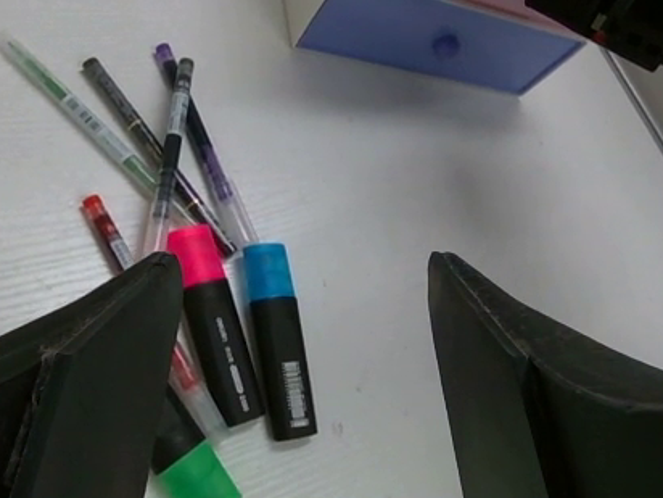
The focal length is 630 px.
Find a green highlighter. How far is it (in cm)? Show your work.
Pixel: (200, 489)
Edges: (158, 478), (209, 445)
Apparent size = sqrt((209 - 158)^2 + (478 - 445)^2) = 61 px
Real size ≈ 2.6 cm
Distance = focal length * real size / apparent size = 630 * 2.6 / 61 = 26.9 cm
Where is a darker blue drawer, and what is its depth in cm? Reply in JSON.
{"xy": [367, 21], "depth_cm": 43.8}
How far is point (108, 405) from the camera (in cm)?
9.8
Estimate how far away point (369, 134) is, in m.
0.455
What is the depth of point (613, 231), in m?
0.542
